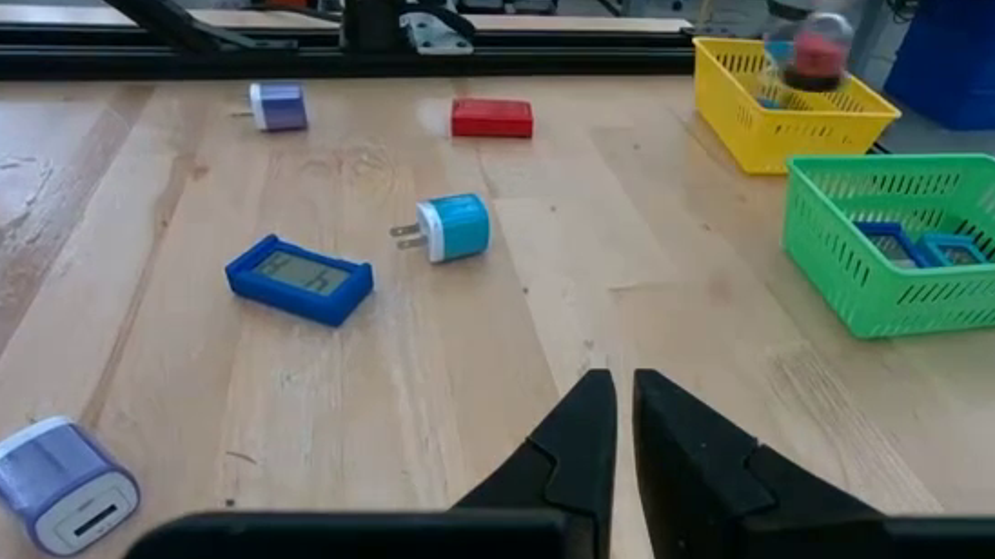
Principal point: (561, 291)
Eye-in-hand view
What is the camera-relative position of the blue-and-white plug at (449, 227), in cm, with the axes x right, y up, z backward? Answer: (-6.1, 3.5, -31.7)
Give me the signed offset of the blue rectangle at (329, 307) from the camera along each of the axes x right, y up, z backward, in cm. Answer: (-11.1, -0.7, -28.0)
